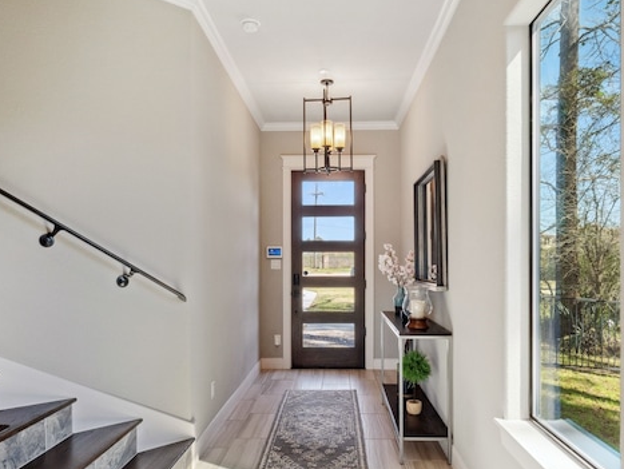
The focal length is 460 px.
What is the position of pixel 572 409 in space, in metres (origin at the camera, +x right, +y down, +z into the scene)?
(0.92, 0.62, 1.55)

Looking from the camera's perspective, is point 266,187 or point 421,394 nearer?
point 421,394

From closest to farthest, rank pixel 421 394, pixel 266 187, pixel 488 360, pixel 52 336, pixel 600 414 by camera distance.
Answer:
pixel 600 414 < pixel 488 360 < pixel 52 336 < pixel 421 394 < pixel 266 187

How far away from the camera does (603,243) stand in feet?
4.53

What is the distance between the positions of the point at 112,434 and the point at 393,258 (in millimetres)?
2489

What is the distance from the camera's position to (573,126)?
1.58 meters

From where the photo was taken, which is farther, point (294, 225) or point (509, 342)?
point (294, 225)

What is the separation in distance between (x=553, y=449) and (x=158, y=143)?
2.49 m

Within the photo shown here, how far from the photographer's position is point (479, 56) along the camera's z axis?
7.64 feet

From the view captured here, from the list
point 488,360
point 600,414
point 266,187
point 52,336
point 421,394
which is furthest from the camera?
point 266,187

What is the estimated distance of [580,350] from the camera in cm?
149

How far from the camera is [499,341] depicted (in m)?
1.97

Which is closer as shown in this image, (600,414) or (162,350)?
(600,414)

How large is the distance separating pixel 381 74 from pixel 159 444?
11.0 feet

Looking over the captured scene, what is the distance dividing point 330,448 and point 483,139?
2167 mm

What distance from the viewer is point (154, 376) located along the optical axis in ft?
8.78

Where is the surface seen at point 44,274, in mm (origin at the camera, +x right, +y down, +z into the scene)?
(-1490, 228, 2593)

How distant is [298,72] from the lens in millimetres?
4043

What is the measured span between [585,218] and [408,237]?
10.7ft

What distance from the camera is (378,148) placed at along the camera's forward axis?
5.45 meters

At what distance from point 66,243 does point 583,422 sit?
8.60 ft

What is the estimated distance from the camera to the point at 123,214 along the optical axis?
8.82ft

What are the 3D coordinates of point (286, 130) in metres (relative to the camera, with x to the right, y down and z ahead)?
(-0.29, -1.22, 5.49)
